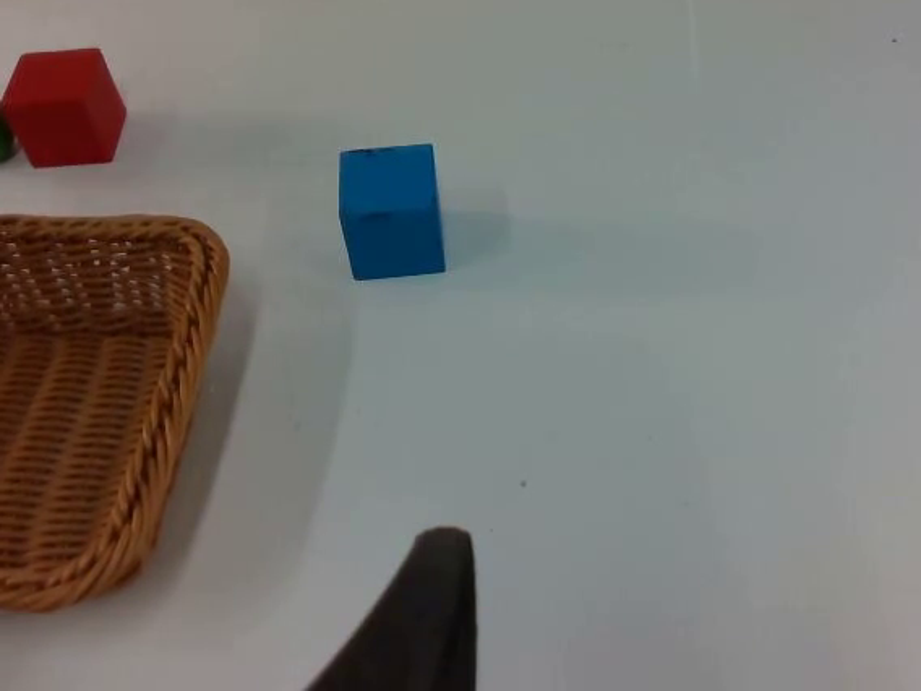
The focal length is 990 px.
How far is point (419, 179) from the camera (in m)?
0.506
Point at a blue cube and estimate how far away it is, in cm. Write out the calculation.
Position in the image: (391, 211)
Edges: (383, 148), (396, 278)
Apparent span = sqrt((396 - 383)^2 + (278 - 148)^2) = 131 px
Real span ≈ 6.9 cm
Depth = focal length * real span / apparent span = 990 * 6.9 / 131 = 52.1 cm
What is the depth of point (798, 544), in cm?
42.0
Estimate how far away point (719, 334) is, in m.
0.496
